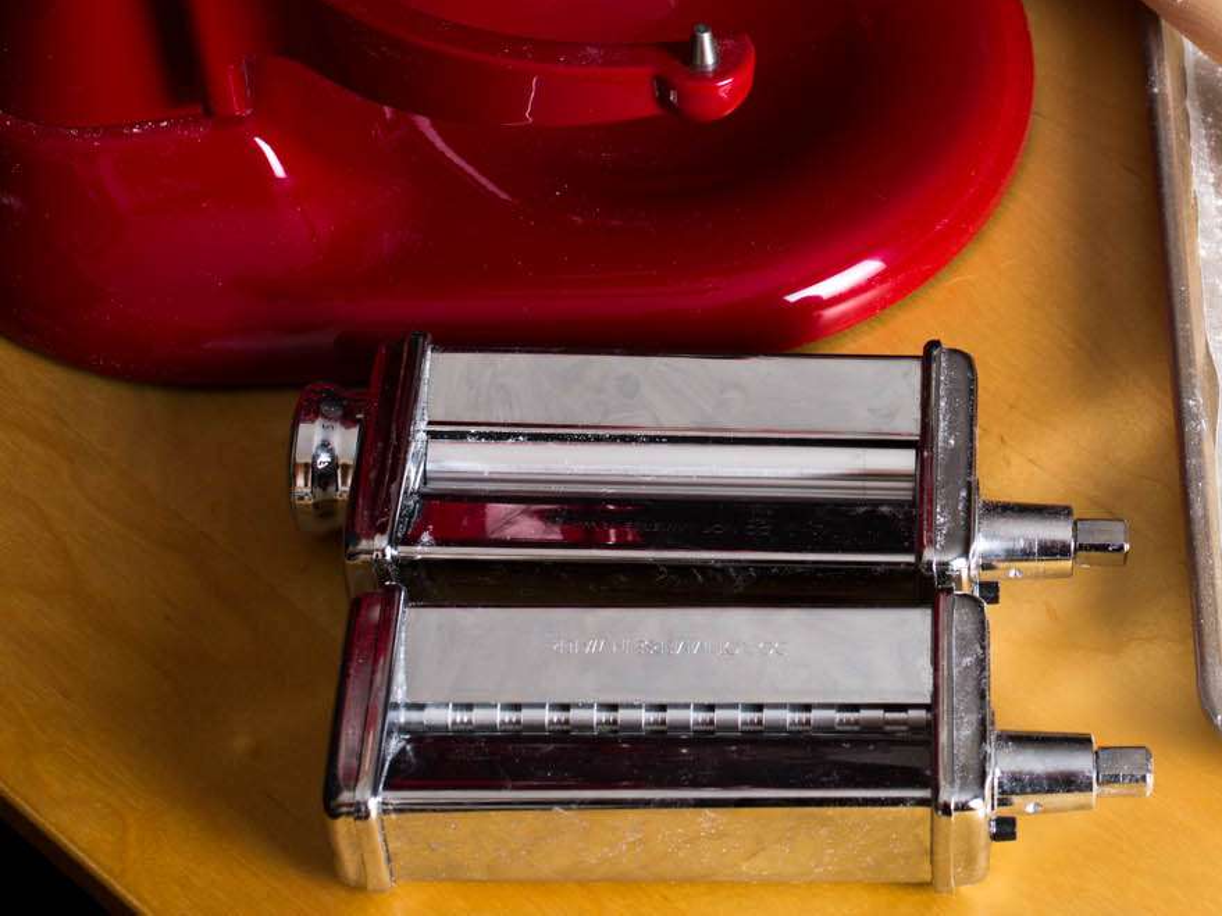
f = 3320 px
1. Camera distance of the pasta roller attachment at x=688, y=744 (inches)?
Approx. 37.5 in.
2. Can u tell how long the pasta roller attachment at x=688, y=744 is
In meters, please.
Approx. 0.232 m.
